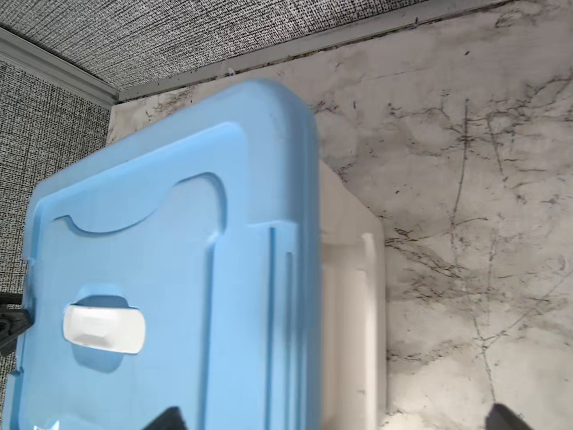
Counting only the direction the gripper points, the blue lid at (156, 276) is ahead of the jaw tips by 8.4cm.
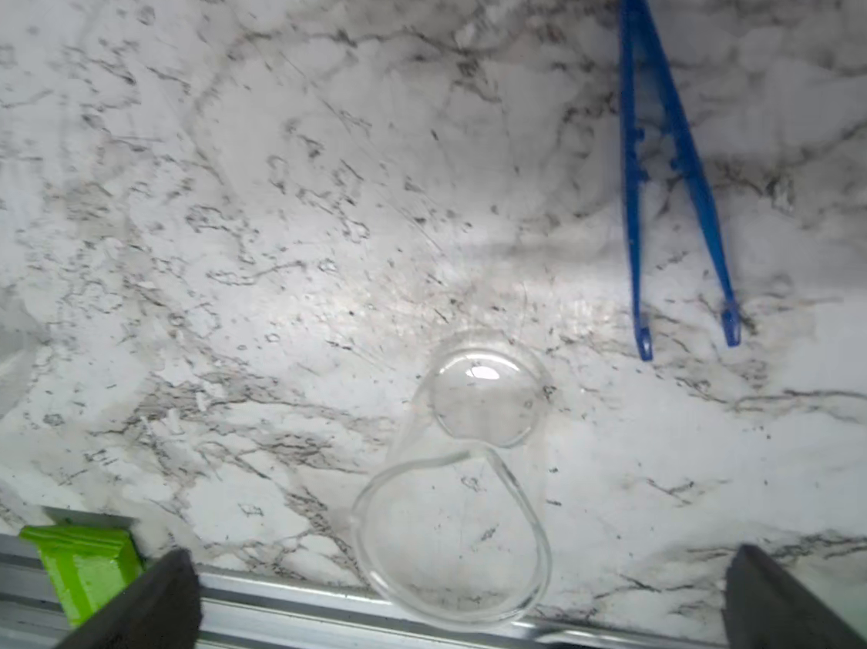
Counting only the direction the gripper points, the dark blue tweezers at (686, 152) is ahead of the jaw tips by 6.7cm.
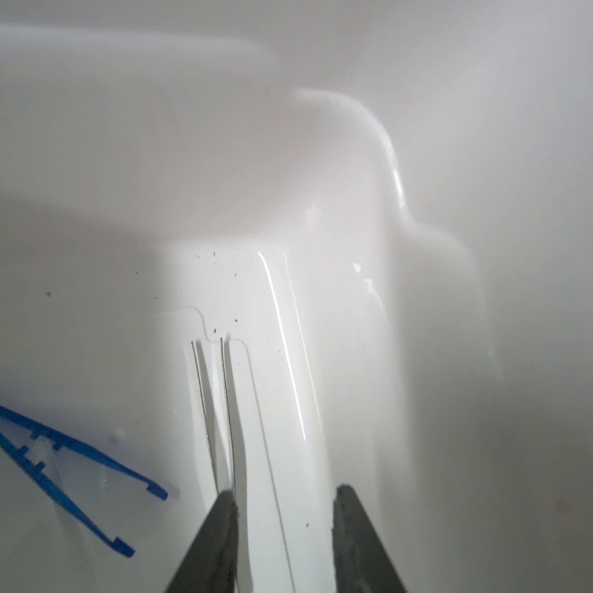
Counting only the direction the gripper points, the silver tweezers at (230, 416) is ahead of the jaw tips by 8.0cm.
